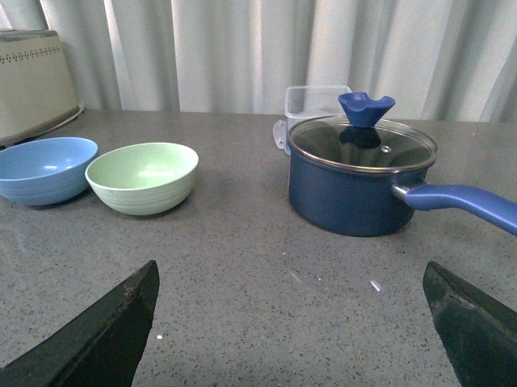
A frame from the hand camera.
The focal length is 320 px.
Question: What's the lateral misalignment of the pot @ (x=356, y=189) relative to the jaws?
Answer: right by 9.1 centimeters

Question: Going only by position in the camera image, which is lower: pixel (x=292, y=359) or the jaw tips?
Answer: pixel (x=292, y=359)

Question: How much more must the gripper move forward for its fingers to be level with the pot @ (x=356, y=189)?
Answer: approx. 21.2 centimeters

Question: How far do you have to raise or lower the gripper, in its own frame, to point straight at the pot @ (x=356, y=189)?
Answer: down by 8.6 centimeters

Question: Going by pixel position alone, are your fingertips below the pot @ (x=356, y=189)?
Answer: yes

